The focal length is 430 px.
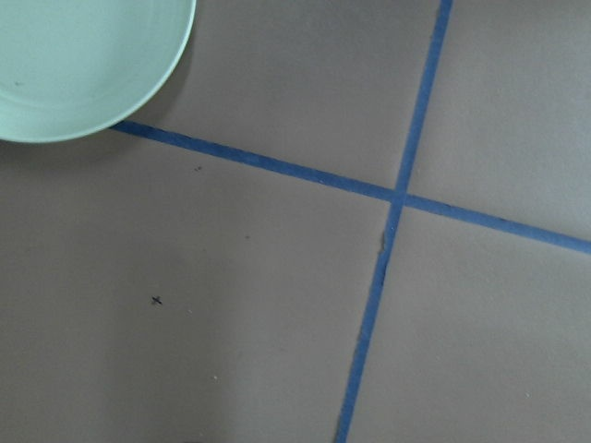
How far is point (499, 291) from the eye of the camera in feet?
1.160

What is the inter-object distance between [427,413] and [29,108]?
390mm

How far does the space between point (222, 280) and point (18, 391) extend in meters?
0.178

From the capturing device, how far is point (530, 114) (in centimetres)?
35.7

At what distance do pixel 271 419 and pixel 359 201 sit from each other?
189 mm

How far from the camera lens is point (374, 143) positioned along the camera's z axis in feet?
1.141

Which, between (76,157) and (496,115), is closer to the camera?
(76,157)

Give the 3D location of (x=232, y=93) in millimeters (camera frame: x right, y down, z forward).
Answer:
(-51, -101, 340)

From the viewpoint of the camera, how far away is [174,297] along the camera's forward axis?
13.24 inches

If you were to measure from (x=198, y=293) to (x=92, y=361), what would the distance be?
0.097m

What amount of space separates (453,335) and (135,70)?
12.84 inches

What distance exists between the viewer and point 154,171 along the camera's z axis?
33.6cm

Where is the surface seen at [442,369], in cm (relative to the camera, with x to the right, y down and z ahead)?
(12.0, 12.3, 35.0)

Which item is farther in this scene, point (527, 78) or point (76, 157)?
point (527, 78)

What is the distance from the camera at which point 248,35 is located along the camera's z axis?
0.341 meters

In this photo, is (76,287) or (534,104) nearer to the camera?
(76,287)

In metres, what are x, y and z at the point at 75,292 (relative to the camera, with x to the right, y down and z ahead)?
(-0.172, 0.056, 0.332)

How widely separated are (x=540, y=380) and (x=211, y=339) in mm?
276

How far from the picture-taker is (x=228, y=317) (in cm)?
33.9

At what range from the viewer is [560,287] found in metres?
0.358

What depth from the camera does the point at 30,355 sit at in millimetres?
329
